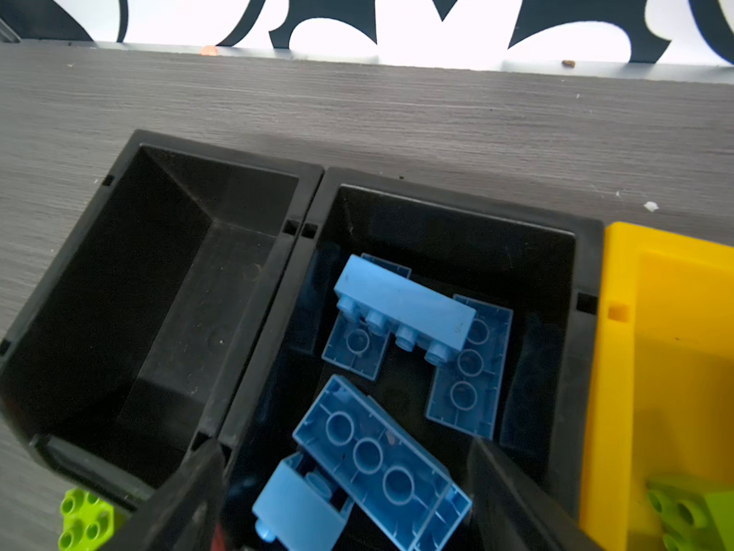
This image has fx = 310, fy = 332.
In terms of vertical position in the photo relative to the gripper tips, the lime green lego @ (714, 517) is further down.
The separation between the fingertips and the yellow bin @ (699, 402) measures 19cm.
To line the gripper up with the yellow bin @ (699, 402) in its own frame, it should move 18cm right and 4cm down.
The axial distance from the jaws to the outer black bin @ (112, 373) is 9cm.
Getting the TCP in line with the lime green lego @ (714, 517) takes 14cm right and 5cm down.
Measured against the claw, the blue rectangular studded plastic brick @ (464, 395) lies right.
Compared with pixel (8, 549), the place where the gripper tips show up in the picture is higher.
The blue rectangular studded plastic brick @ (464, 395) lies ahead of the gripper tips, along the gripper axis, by 5cm.
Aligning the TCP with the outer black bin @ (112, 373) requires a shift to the left.
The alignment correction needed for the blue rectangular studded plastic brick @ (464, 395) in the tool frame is 6cm right and 3cm down.
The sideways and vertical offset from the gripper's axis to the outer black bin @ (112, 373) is 15cm left and 5cm down.
